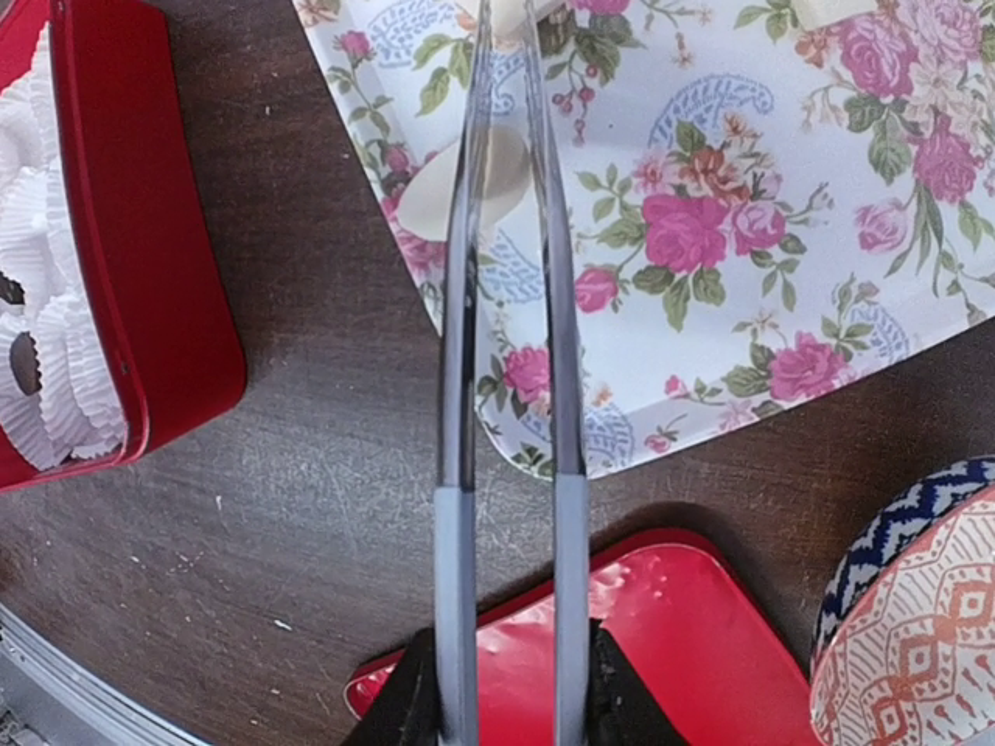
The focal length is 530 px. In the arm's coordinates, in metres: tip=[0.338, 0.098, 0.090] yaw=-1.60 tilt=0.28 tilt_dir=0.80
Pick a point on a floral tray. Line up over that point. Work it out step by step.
Floral tray: pixel (747, 233)
Going straight down, the gripper lands at: (513, 651)
Error right in the image ≈ 0.053 m
Error up in the image ≈ 0.079 m
Image right, in the arm's axes = (cos(yaw), sin(yaw)) = (cos(-1.60), sin(-1.60)) = (-0.029, -1.000)
Image up, in the arm's axes = (-sin(yaw), cos(yaw)) = (1.000, -0.029)
Move = error right × image right + error up × image up = 0.053 × (-0.029, -1.000) + 0.079 × (1.000, -0.029) = (0.077, -0.055) m
Target = tip + move = (0.338, 0.098) + (0.077, -0.055) = (0.415, 0.043) m
Length of the move = √(0.077² + (-0.055)²) = 0.095 m
Lined up before moving (within 0.02 m)? 0.095 ≥ 0.02, so no
